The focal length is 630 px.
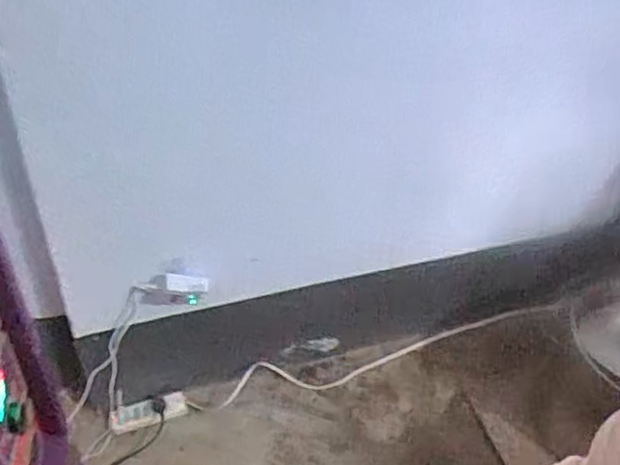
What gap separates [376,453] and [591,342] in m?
0.59

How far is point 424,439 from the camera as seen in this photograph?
5.380 feet

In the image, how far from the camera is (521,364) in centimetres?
177.7

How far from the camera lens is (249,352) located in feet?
5.64

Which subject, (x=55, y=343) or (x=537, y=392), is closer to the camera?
(x=55, y=343)

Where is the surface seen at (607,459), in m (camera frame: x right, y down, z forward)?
(0.153, 0.116, 0.329)

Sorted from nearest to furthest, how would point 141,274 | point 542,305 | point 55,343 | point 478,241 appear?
point 141,274
point 55,343
point 478,241
point 542,305

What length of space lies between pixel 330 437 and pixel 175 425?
387mm

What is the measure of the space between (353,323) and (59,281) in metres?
0.79

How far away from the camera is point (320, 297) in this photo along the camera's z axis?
1668mm

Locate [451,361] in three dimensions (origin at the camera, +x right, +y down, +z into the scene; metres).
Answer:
(0.397, 0.361, 1.782)

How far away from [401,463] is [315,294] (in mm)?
469

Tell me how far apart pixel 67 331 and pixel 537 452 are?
1.22 m

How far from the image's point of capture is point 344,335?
1.74 m

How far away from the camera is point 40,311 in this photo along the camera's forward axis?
4.454 ft

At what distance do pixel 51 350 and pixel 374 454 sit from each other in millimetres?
817

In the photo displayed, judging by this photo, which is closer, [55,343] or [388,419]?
[55,343]

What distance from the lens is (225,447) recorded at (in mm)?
1548

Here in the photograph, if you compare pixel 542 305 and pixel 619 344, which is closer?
pixel 619 344

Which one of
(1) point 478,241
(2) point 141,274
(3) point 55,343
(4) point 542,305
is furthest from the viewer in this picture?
(4) point 542,305

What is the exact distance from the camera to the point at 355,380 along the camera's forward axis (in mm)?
1714

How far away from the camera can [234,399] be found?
1.63 metres

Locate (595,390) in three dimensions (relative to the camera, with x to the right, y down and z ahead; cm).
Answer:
(76.7, 42.4, 172.2)
